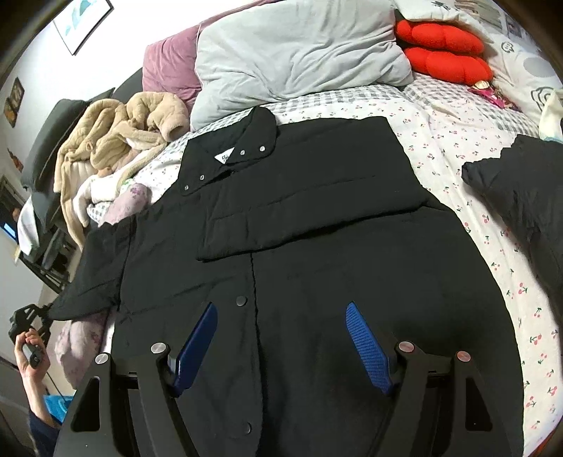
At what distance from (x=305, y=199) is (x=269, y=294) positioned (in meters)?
0.142

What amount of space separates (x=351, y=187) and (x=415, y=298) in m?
0.171

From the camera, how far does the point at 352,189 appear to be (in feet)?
0.930

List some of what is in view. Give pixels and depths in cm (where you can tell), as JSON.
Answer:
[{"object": "tan fleece garment", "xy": [116, 137], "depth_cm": 66.8}, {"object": "grey pillow", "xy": [299, 53]}, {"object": "black jacket", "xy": [299, 246], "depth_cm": 28.8}, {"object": "mauve pillow", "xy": [169, 67]}, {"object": "bed sheet", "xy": [457, 176], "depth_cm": 25.2}, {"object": "red cushion", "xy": [443, 53]}]

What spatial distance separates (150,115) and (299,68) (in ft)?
2.152

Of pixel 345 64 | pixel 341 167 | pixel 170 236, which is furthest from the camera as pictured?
pixel 345 64

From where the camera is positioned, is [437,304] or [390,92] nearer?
[437,304]

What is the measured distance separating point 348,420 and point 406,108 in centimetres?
54.3

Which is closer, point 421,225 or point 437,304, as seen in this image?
point 437,304

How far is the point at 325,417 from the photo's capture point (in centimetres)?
16.6

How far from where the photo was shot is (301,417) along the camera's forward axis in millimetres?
173

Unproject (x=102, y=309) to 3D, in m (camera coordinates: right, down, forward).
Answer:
(-0.368, 0.130, 0.314)

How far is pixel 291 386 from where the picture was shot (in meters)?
0.195

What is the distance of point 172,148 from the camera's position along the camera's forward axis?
2.068ft

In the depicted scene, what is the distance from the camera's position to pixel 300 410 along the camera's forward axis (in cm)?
17.8

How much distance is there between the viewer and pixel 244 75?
0.523 m

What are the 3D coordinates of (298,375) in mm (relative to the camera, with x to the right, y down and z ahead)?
(17, 138, 200)

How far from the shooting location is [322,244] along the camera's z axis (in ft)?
0.910
